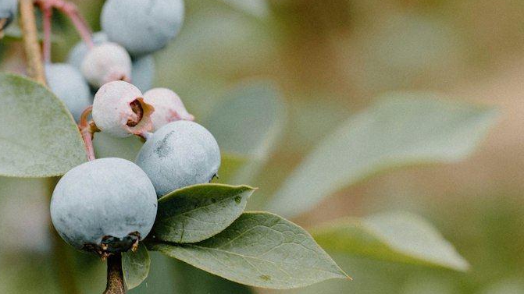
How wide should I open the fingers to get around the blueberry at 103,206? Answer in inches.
approximately 0.5 in
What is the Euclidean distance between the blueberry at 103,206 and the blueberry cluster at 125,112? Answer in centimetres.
approximately 1.8 cm
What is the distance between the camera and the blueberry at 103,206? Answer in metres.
approximately 0.184 m
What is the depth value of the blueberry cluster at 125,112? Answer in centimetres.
approximately 19.7 cm
